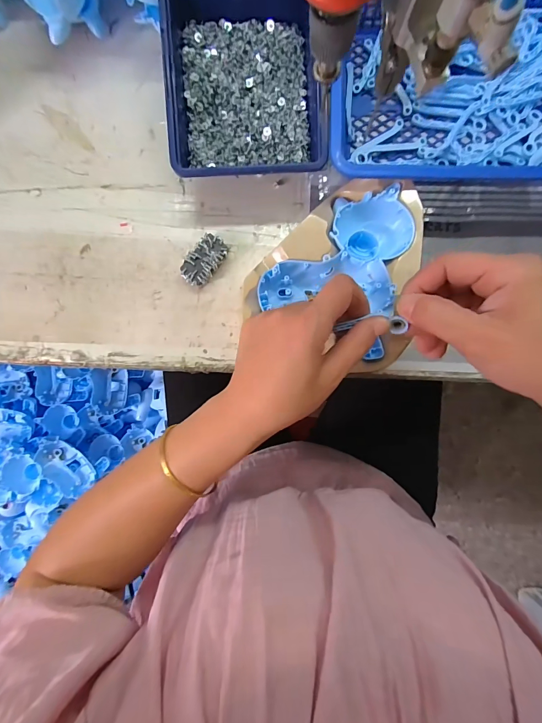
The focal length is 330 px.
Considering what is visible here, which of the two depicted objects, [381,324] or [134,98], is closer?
[381,324]

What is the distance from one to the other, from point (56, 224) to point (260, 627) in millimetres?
400

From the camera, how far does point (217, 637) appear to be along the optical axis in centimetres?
17.3

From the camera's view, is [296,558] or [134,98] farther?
[134,98]

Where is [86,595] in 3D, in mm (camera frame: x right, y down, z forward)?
(-133, 166, 238)

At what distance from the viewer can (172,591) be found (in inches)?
8.62

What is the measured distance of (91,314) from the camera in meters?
0.346

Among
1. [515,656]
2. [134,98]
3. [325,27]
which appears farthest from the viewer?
[134,98]

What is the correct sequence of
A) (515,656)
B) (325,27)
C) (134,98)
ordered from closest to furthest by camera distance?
(325,27)
(515,656)
(134,98)

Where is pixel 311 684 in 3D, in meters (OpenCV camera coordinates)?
(0.018, 0.149, 0.160)

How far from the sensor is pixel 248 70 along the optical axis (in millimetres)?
304

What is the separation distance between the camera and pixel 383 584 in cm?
19.9

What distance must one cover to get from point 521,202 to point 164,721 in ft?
1.637

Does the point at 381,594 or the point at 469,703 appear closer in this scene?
the point at 469,703

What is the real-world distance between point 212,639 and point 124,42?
1.735ft

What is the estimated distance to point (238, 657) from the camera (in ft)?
0.537

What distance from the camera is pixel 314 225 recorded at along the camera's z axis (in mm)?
300

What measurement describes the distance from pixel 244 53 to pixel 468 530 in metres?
1.294

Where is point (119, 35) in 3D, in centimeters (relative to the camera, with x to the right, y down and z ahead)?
(-16.5, -35.4, 33.8)

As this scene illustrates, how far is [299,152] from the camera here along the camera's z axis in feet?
1.026

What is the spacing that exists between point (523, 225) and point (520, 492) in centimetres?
105.0

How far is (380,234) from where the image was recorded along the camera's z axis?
0.316m

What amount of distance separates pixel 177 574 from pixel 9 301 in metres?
0.322
